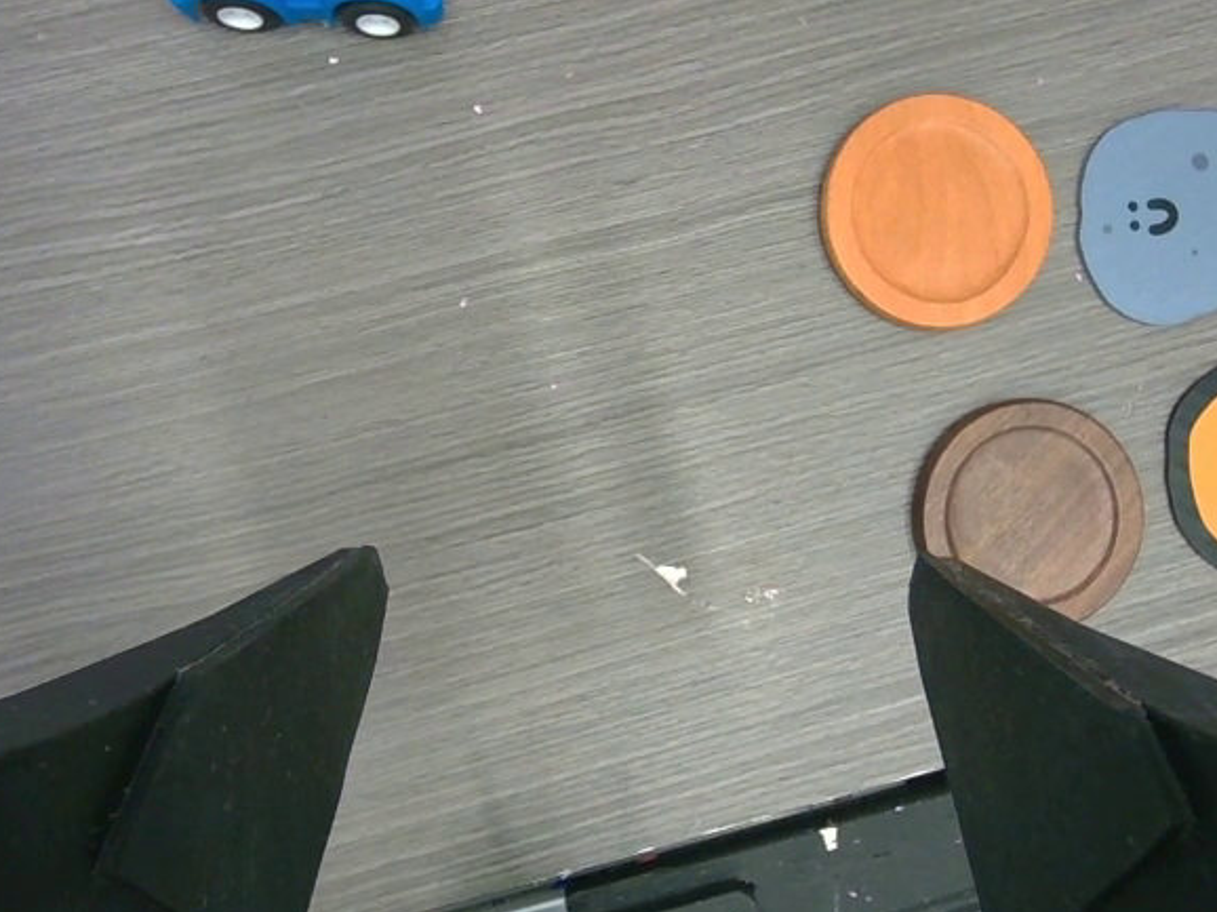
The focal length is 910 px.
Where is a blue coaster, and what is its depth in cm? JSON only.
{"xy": [1178, 222], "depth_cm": 35.6}
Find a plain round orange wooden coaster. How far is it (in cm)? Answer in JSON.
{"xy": [938, 188], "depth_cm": 34.5}
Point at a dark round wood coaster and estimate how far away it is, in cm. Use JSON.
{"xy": [1030, 500], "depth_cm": 34.7}
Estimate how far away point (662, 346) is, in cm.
34.3
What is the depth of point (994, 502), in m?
0.346
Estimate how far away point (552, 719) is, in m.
0.340
